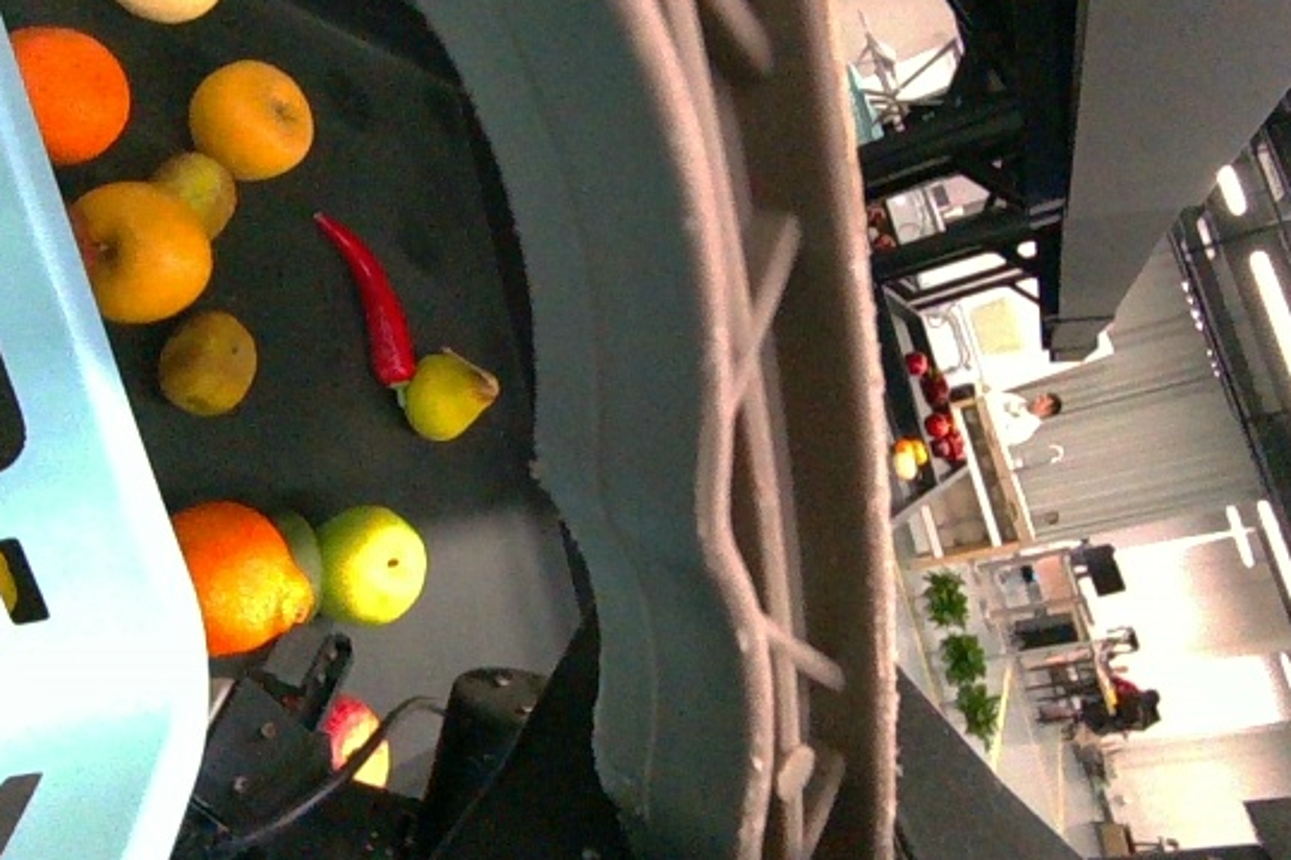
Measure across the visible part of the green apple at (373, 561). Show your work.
Physical size ~ 7.9 cm
Edge pixels: (370, 505), (377, 625)
Apparent size = sqrt((377 - 370)**2 + (625 - 505)**2) = 120 px
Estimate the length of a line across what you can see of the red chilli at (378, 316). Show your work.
Physical size ~ 13.4 cm
Edge pixels: (344, 226), (404, 382)
Apparent size = sqrt((404 - 344)**2 + (382 - 226)**2) = 167 px
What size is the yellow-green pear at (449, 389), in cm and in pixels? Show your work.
Physical size ~ 7.0 cm
Edge pixels: (413, 426), (474, 365)
Apparent size = sqrt((474 - 413)**2 + (426 - 365)**2) = 86 px
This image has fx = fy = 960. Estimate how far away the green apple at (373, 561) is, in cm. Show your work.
Distance = focal length * physical size / apparent size = 960 * 7.9 / 120 = 63.2 cm
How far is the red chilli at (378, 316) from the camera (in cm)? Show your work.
Distance = focal length * physical size / apparent size = 960 * 13.4 / 167 = 77.0 cm
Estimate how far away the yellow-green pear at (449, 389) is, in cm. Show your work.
Distance = focal length * physical size / apparent size = 960 * 7.0 / 86 = 78.1 cm
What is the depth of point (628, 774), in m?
0.065
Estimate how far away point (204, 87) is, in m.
0.642
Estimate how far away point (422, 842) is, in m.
0.339
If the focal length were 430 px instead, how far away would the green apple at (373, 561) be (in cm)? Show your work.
Distance = focal length * physical size / apparent size = 430 * 7.9 / 120 = 28.3 cm
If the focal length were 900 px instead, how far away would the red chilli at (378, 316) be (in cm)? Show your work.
Distance = focal length * physical size / apparent size = 900 * 13.4 / 167 = 72.2 cm
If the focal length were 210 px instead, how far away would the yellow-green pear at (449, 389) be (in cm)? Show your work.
Distance = focal length * physical size / apparent size = 210 * 7.0 / 86 = 17.1 cm
